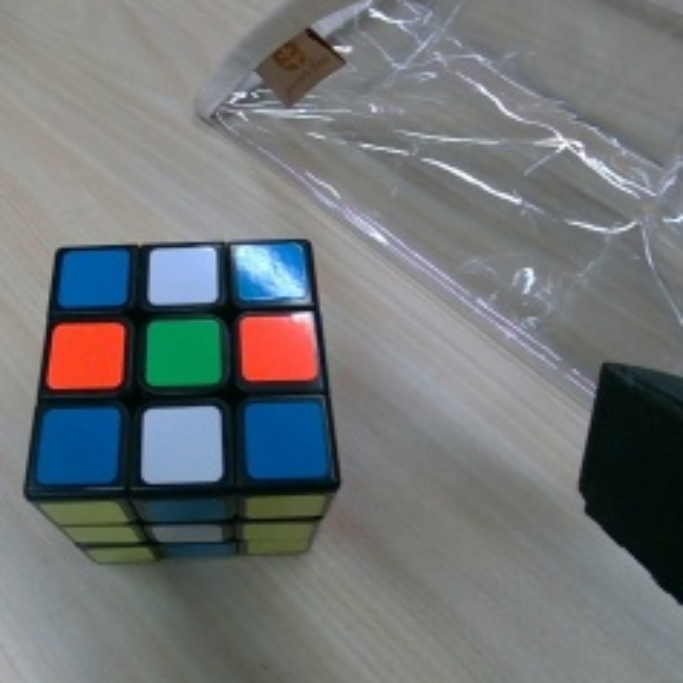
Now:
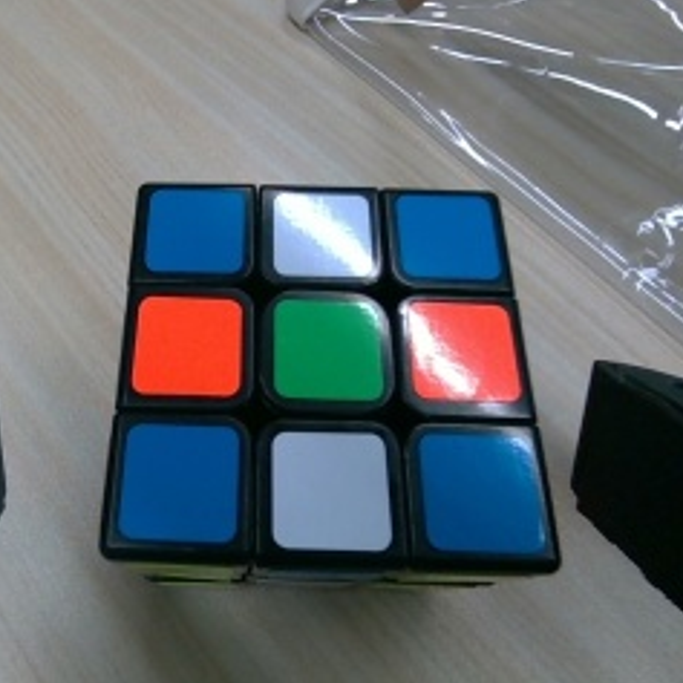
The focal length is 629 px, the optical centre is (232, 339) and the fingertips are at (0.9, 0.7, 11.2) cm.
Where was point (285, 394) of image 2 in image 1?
[153, 384]
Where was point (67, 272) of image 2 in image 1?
[19, 324]
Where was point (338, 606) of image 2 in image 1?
[239, 572]
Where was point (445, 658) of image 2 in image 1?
[322, 605]
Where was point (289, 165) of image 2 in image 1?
[198, 230]
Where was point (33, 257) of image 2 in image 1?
out of view
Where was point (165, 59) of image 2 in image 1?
[98, 152]
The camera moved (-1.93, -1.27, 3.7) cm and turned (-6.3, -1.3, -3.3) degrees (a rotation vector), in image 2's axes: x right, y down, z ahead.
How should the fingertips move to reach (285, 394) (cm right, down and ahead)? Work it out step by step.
Match in image 1: (153, 384)
Lens distortion: small
With the camera's turn undone = (153, 384) rotated by (6.3, 1.3, 3.3) degrees = (167, 311)
Shift in x = 167 - 285 = -118 px
Pixels from centre = 167 - 232 = -65 px
Depth = (focal length · move right - pixels from centre · move ahead) / shift = (629 · (-1.93) - (-65) · 3.7) / (-118) = (-1213.97 - (-240.5)) / (-118) = -973.47 / (-118) = 8.2 cm
Right of the camera = (x - centre x) · depth / focal length = (285 - 232) · 8.2 / 629 = 0.7 cm
Down from the camera = (y - centre y) · depth / focal length = (394 - 339) · 8.2 / 629 = 0.7 cm
From the fingertips = (right, down, depth) - fingertips = (0.7, 0.7, 8.2) - (0.9, 0.7, 11.2) = (-0.2, 0.0, -3.0) cm
Is that point where the fingertips would close? maybe
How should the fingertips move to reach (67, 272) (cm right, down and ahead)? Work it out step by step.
Match in image 1: (19, 324)
Lens distortion: small
With the camera's turn undone = (19, 324) rotated by (6.3, 1.3, 3.3) degrees = (36, 243)
Shift in x = 36 - 67 = -31 px
Pixels from centre = 36 - 232 = -196 px
Depth = (focal length · move right - pixels from centre · move ahead) / shift = (629 · (-1.93) - (-196) · 3.7) / (-31) = (-1213.97 - (-725.2)) / (-31) = -488.77 / (-31) = 15.8 cm
Right of the camera = (x - centre x) · depth / focal length = (67 - 232) · 15.8 / 629 = -4.1 cm
Down from the camera = (y - centre y) · depth / focal length = (272 - 339) · 15.8 / 629 = -1.7 cm
From the fingertips = (right, down, depth) - fingertips = (-4.1, -1.7, 15.8) - (0.9, 0.7, 11.2) = (-5.0, -2.4, 4.6) cm
Is that point where the fingertips would close? no
